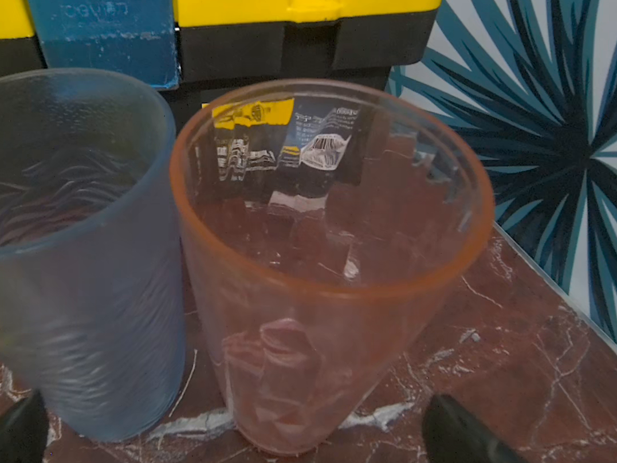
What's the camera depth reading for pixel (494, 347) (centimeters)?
approximately 24.6 centimetres
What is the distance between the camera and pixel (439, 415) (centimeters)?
approximately 10.0 centimetres
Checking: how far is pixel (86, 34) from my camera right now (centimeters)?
approximately 15.9 centimetres
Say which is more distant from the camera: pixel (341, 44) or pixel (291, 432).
pixel (341, 44)
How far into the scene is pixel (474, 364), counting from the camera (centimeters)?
approximately 23.8 centimetres
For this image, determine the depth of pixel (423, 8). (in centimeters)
approximately 21.2 centimetres
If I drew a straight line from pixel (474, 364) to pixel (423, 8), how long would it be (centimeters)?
approximately 18.1 centimetres
